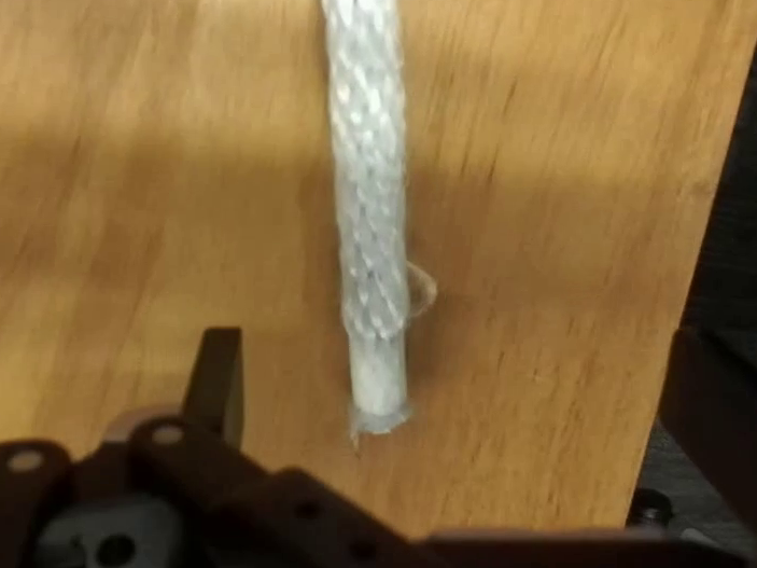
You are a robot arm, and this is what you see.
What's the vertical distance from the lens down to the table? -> 18.4 cm.
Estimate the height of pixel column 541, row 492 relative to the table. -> 0.0 cm.
